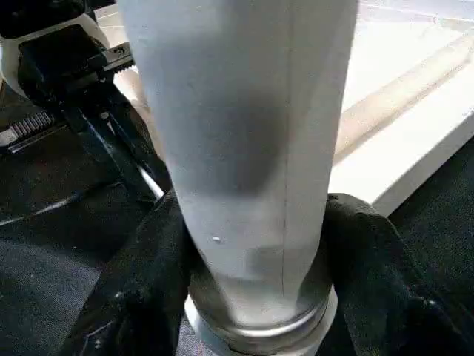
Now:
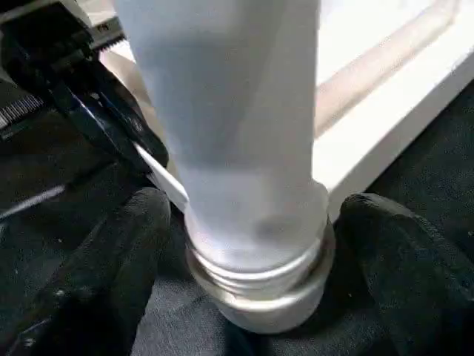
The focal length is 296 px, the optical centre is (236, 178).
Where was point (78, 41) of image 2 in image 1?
[94, 65]
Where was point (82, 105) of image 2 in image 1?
[91, 127]
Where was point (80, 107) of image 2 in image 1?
[89, 129]
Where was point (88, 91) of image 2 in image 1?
[98, 113]
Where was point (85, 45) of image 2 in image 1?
[100, 68]
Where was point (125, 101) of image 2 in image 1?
[134, 124]
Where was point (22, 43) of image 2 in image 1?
[39, 65]
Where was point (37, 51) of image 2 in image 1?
[53, 73]
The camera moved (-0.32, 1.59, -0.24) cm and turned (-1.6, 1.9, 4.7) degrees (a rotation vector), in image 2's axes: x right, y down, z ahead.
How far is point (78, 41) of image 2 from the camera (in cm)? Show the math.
Match in image 1: (94, 65)
Lens distortion: small
Corrected for the turn = (94, 65) rotated by (1.6, -1.9, -4.7) degrees = (71, 66)
Parallax in y = 66 - 41 = 25 px
Pixels from centre = 66 - 178 = -112 px
Depth = (focal length * move down - pixels from centre * move ahead) / parallax = (296 * 1.59 - (-112) * (-0.24)) / 25 = (470.64 - 26.88) / 25 = 443.76 / 25 = 17.8 cm
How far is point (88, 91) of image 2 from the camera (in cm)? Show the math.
Match in image 1: (98, 113)
Lens distortion: small
Corrected for the turn = (98, 113) rotated by (1.6, -1.9, -4.7) degrees = (80, 115)
Parallax in y = 115 - 91 = 24 px
Pixels from centre = 115 - 178 = -63 px
Depth = (focal length * move down - pixels from centre * move ahead) / parallax = (296 * 1.59 - (-63) * (-0.24)) / 24 = (470.64 - 15.12) / 24 = 455.52 / 24 = 19.0 cm
